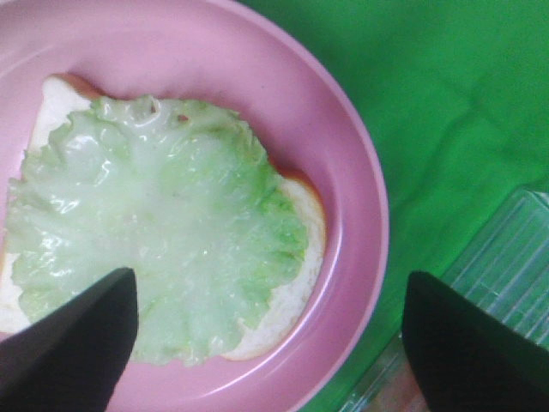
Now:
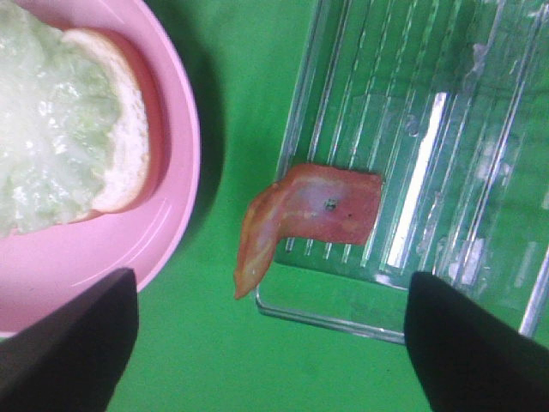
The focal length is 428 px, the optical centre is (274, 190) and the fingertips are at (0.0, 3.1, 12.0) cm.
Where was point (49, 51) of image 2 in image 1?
[263, 197]
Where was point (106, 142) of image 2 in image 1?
[268, 298]
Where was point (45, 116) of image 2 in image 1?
[226, 255]
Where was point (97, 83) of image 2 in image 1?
[294, 245]
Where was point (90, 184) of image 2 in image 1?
[234, 336]
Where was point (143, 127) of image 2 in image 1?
[308, 292]
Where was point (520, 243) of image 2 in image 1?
out of view
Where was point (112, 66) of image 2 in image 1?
[311, 228]
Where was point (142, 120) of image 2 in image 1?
[311, 286]
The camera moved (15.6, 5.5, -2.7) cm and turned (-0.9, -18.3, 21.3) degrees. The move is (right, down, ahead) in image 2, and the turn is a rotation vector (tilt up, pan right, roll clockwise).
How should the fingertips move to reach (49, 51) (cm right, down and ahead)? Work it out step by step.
Match in image 1: (263, 197)
Lens distortion: small
Without the rotation = (263, 197) rotated by (0.9, 18.3, -21.3) degrees = (402, 168)
Shift in x = 402 - 49 = 353 px
Pixels from centre = 402 - 274 = 128 px
Depth = (focal length × move right - pixels from centre × move ahead) / shift = (428 × 15.6 - 128 × (-2.7)) / 353 = (6676.8 - (-345.6)) / 353 = 7022.4 / 353 = 19.9 cm
Right of the camera = (x - centre x) × depth / focal length = (49 - 274) × 19.9 / 428 = -10.5 cm
Down from the camera = (y - centre y) × depth / focal length = (51 - 190) × 19.9 / 428 = -6.5 cm
From the fingertips = (right, down, depth) - fingertips = (-10.5, -6.5, 19.9) - (0.0, 3.1, 12.0) = (-10.5, -9.6, 7.9) cm
If I closed now, would that point be between the fingertips? no
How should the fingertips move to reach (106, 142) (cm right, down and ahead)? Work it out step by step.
Match in image 1: (268, 298)
Lens distortion: small
Without the rotation = (268, 298) rotated by (0.9, 18.3, -21.3) degrees = (447, 266)
Shift in x = 447 - 106 = 341 px
Pixels from centre = 447 - 274 = 173 px
Depth = (focal length × move right - pixels from centre × move ahead) / shift = (428 × 15.6 - 173 × (-2.7)) / 341 = (6676.8 - (-467.1)) / 341 = 7143.9 / 341 = 20.9 cm
Right of the camera = (x - centre x) × depth / focal length = (106 - 274) × 20.9 / 428 = -8.2 cm
Down from the camera = (y - centre y) × depth / focal length = (142 - 190) × 20.9 / 428 = -2.3 cm
From the fingertips = (right, down, depth) - fingertips = (-8.2, -2.3, 20.9) - (0.0, 3.1, 12.0) = (-8.2, -5.4, 8.9) cm
If I closed now, would that point be between the fingertips? no
